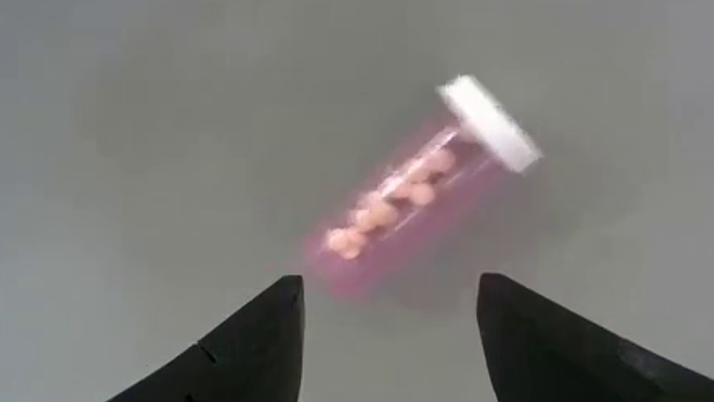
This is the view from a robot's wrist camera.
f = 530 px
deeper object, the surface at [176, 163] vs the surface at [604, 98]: surface at [176, 163]
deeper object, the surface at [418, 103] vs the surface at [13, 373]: surface at [13, 373]
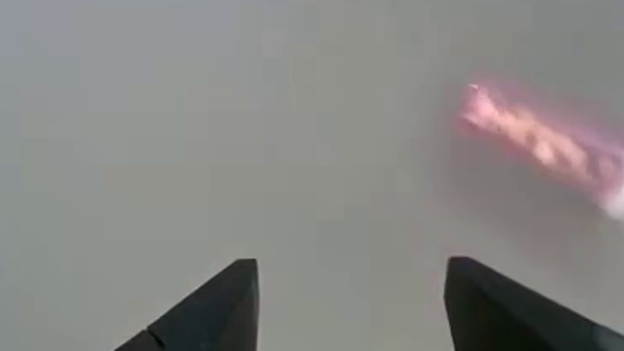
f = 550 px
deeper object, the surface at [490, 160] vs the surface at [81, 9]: surface at [81, 9]
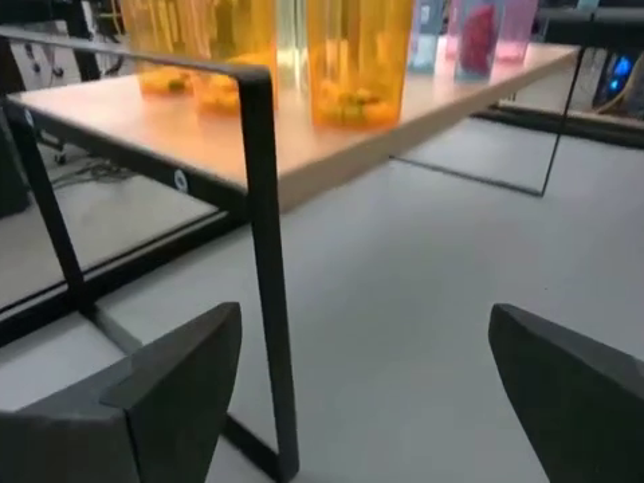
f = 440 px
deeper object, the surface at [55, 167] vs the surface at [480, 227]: surface at [55, 167]
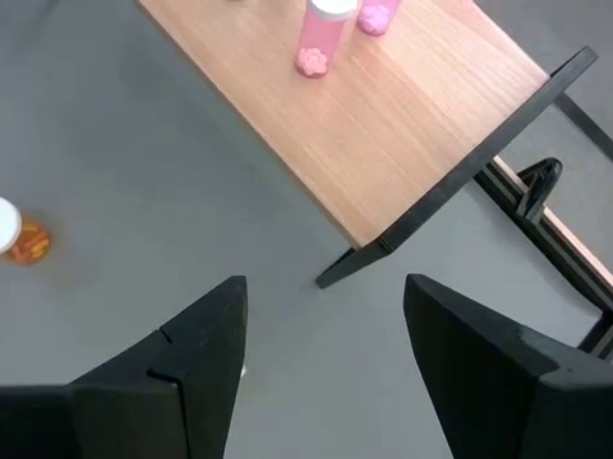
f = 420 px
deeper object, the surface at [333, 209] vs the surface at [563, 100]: surface at [563, 100]
